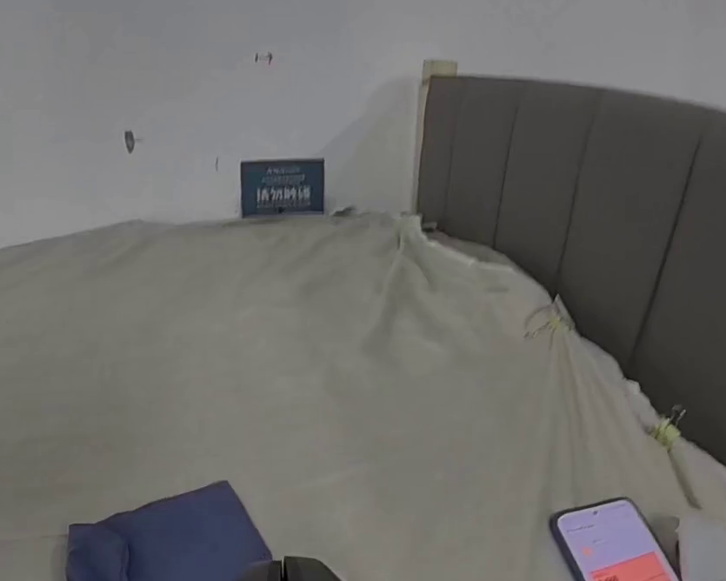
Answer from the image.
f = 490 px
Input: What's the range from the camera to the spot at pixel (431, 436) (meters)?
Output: 0.388
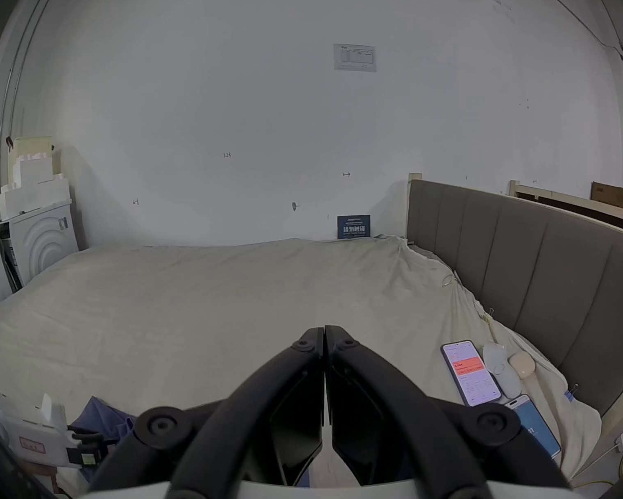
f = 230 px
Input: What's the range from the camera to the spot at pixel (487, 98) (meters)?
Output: 0.933
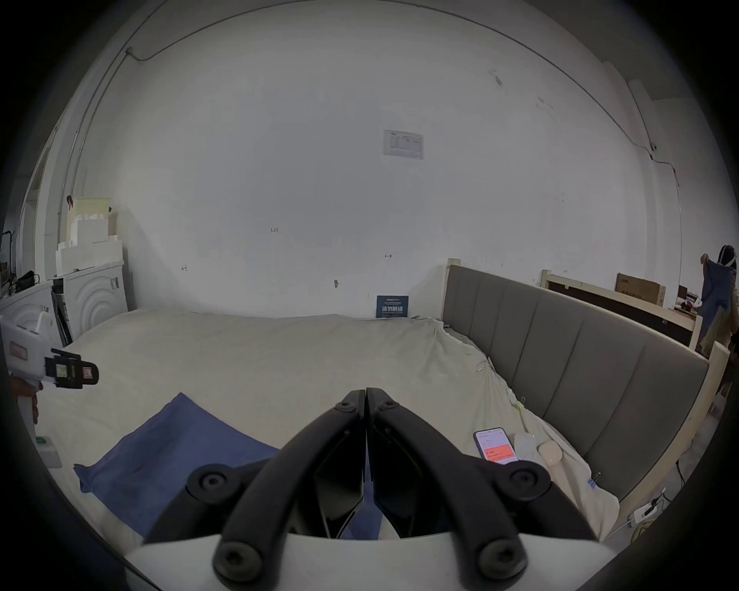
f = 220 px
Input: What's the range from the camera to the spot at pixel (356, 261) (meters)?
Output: 1.129
